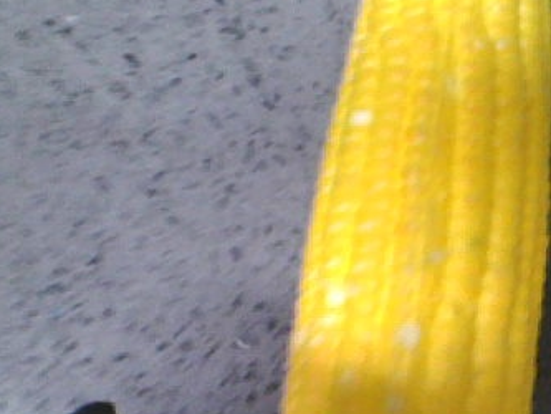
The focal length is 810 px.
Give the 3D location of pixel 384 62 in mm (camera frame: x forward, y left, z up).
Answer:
(166, -22, 30)

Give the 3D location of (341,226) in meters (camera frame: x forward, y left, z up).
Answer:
(0.161, -0.013, -0.004)

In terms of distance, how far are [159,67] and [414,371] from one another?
105mm

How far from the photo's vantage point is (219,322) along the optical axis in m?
0.198

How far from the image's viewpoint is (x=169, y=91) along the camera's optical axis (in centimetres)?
20.8

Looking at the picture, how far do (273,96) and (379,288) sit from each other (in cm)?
7.2

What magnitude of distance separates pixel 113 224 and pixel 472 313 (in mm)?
94

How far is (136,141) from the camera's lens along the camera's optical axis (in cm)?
20.7

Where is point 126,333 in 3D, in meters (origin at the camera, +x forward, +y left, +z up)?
(0.199, 0.035, -0.030)

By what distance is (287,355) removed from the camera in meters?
0.196

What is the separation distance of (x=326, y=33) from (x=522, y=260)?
0.083 metres

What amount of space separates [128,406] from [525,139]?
0.361 ft

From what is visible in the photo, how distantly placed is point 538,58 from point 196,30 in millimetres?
87

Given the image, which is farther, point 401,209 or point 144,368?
point 144,368

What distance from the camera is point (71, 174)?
0.676 feet

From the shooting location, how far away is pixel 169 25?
0.211m

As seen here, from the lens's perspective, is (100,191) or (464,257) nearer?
(464,257)

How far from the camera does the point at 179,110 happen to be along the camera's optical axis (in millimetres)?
207

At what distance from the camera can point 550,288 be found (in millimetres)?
195

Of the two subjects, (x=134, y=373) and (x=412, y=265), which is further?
(x=134, y=373)

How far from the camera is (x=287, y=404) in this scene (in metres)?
0.163
